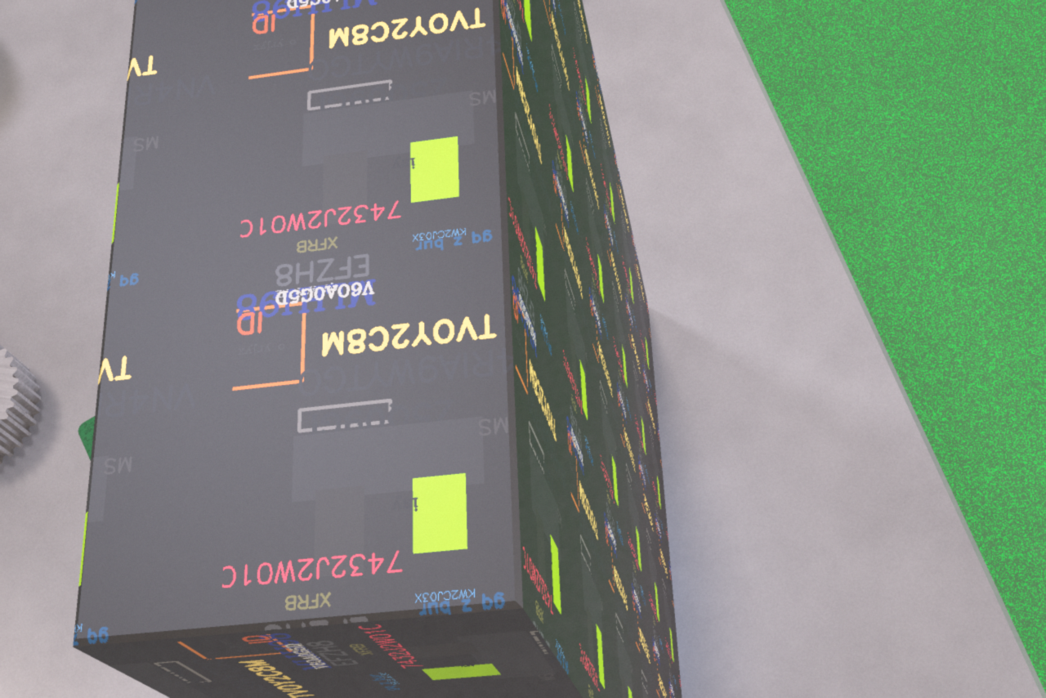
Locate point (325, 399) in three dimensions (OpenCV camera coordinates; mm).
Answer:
(-26, 7, 190)

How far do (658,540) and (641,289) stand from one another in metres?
0.099

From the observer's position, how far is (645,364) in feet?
1.569

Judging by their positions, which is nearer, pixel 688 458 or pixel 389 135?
pixel 389 135

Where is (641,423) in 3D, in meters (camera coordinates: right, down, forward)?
(0.035, 0.022, 0.429)

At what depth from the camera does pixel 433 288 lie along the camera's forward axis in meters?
0.194

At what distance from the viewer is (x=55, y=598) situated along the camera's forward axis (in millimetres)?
532

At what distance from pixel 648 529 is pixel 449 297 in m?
0.225

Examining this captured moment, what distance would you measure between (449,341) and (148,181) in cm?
5.4

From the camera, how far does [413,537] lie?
7.08 inches

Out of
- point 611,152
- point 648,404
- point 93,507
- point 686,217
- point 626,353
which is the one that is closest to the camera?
point 93,507

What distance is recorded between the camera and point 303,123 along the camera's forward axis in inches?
8.26

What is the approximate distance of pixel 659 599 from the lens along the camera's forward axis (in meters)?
0.421

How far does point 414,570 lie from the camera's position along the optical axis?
0.584ft

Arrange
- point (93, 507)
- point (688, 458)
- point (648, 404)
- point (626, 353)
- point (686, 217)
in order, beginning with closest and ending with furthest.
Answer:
point (93, 507), point (626, 353), point (648, 404), point (688, 458), point (686, 217)

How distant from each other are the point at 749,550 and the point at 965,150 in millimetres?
1029

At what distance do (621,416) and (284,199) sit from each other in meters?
0.166

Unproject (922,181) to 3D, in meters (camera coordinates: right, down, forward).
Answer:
(0.390, -0.164, 1.417)

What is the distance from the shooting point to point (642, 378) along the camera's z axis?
17.97 inches

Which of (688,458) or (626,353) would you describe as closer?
(626,353)

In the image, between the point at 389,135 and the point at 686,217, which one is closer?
the point at 389,135

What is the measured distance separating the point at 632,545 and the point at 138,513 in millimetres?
178

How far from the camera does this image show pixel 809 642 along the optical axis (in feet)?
1.567
